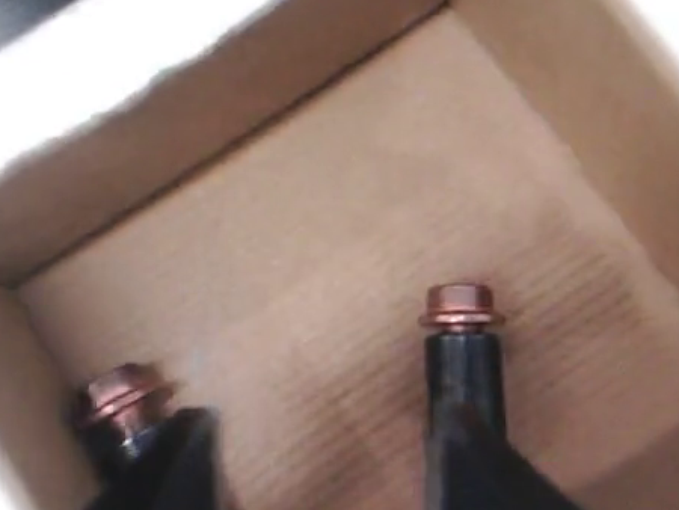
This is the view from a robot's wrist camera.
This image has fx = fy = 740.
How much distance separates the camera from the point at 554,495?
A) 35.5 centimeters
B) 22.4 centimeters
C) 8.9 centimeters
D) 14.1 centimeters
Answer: C
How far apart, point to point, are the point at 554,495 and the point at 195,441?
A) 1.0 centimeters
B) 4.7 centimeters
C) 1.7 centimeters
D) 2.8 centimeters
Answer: B
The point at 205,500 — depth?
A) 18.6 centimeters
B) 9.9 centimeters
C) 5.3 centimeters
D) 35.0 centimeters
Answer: B
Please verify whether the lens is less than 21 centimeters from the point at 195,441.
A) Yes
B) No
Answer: A
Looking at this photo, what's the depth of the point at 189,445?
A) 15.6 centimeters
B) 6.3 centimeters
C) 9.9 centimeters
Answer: C
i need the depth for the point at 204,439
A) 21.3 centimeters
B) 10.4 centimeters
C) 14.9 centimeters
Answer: B
